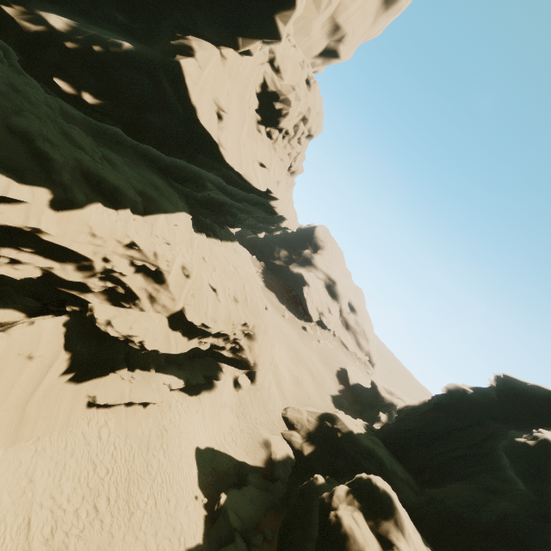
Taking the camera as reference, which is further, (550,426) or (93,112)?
(550,426)

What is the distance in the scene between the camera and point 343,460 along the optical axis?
1678 centimetres

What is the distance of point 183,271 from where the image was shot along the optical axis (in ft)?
50.4

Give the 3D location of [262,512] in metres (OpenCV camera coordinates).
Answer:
(-0.79, 14.04, 16.31)

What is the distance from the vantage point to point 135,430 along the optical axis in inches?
570

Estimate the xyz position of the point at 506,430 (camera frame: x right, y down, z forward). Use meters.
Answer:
(13.37, 8.94, 15.93)

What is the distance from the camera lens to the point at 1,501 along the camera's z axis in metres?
9.30

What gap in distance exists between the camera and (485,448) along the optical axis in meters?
16.3

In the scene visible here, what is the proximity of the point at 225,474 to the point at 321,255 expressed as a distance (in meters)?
63.6

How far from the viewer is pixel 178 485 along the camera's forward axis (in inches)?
567

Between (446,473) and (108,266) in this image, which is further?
(446,473)

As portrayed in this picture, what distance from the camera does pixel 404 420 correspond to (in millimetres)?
21078

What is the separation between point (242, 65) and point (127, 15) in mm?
5347

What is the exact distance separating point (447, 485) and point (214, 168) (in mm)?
21471

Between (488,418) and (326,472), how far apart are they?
438 inches

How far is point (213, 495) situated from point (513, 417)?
18654 mm

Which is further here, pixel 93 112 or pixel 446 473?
pixel 446 473

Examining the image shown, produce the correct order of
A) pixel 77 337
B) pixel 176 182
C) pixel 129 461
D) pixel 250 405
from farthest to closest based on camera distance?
pixel 250 405
pixel 176 182
pixel 129 461
pixel 77 337

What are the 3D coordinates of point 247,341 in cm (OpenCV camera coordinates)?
(-211, 496, 2075)

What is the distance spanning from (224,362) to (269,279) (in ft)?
145

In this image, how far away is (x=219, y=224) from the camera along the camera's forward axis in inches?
1303

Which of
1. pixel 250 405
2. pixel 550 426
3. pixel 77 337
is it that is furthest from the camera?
pixel 250 405

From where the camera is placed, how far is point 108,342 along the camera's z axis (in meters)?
13.7
